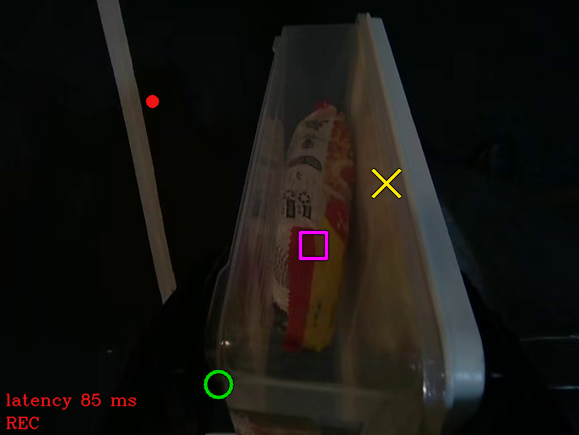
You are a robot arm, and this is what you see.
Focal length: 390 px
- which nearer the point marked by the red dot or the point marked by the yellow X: The point marked by the yellow X
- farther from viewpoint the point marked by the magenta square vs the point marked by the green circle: The point marked by the magenta square
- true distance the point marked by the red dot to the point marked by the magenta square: 53 cm
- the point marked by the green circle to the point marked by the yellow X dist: 8 cm
